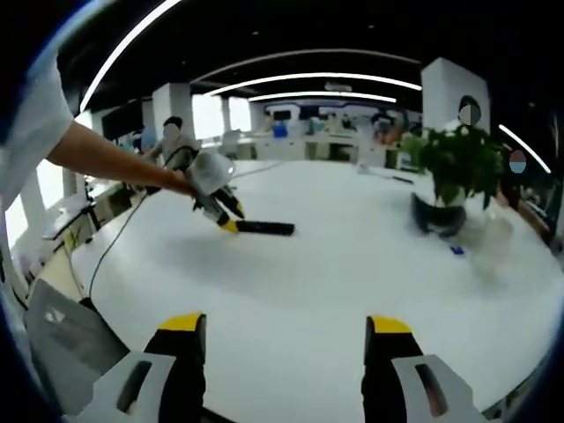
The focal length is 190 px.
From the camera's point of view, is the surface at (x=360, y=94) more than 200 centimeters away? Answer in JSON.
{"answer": true}
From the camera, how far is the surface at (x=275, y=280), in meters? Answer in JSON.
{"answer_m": 0.296}
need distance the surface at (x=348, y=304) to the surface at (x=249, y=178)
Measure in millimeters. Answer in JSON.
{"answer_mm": 708}
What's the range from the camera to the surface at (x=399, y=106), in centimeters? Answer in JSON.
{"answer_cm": 324.6}
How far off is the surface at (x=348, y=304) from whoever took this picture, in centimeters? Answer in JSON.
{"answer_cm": 24.3}
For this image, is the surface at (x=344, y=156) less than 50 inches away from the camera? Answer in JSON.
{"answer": false}
